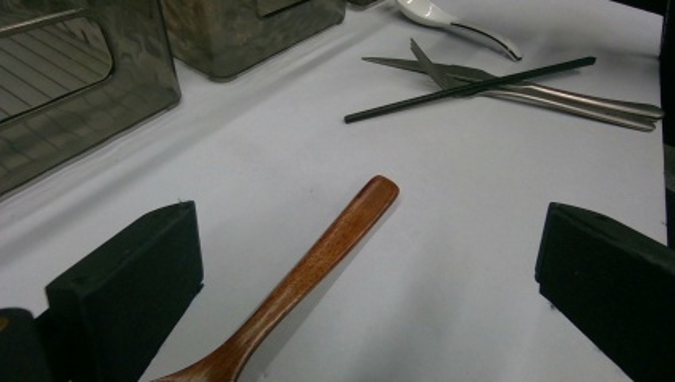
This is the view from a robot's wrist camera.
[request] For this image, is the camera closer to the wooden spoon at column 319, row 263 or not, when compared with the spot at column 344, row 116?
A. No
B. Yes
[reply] B.
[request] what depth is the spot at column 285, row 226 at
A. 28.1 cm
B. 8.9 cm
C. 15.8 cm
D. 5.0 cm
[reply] C.
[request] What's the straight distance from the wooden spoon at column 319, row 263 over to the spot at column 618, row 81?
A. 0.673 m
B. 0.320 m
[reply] B.
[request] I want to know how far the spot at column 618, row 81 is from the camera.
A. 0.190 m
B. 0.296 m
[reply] B.
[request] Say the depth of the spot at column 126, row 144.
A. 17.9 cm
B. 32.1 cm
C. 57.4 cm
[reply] A.
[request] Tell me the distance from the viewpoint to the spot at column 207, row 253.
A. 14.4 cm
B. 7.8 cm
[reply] A.
